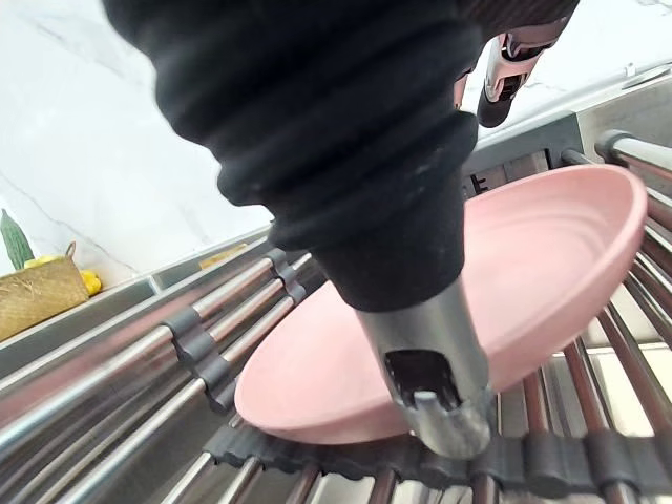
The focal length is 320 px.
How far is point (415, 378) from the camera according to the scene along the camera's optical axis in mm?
70

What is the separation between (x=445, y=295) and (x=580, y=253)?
0.373ft

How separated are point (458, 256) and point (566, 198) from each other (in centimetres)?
14.6

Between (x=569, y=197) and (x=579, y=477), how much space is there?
13.8cm

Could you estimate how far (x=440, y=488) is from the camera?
94mm

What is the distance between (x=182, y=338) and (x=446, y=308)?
17.1cm

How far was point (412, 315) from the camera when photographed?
6.2 cm

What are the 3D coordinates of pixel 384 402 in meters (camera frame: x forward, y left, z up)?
(0.093, -0.017, -0.040)

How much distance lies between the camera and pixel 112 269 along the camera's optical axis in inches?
25.09

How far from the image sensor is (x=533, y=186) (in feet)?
0.642

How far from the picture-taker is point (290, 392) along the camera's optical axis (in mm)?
165

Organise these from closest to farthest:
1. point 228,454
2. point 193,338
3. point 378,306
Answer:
1. point 378,306
2. point 228,454
3. point 193,338

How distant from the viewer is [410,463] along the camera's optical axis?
0.330ft

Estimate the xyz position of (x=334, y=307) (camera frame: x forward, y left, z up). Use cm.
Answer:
(24.3, -0.5, -3.2)

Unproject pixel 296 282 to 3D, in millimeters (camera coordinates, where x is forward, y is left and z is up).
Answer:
(292, 29, -17)

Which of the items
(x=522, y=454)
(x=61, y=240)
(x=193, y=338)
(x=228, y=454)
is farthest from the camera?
(x=61, y=240)

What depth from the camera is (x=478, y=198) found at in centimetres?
23.8

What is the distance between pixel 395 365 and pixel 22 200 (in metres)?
0.913

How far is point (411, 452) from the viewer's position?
10.3 cm

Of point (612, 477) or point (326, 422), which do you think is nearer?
point (612, 477)

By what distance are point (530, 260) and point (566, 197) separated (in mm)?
39

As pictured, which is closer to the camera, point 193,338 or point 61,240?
point 193,338
